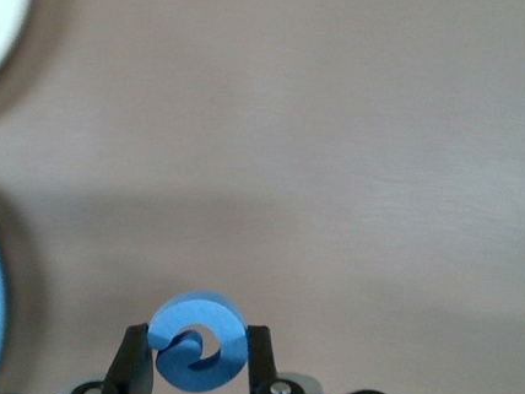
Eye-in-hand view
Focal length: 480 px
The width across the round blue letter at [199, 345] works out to 2.9 centimeters.
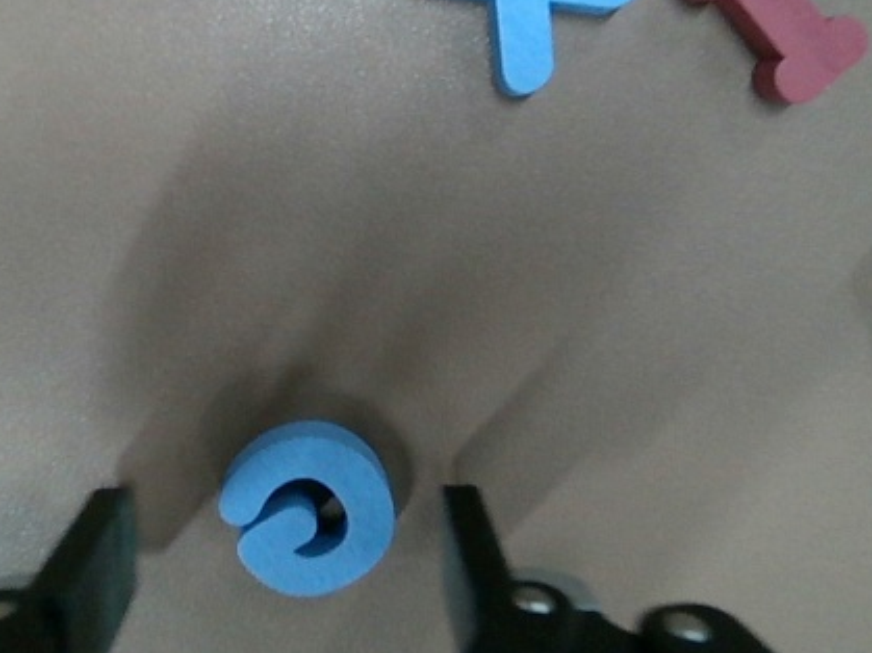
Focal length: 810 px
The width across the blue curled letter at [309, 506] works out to 3.0 centimeters.
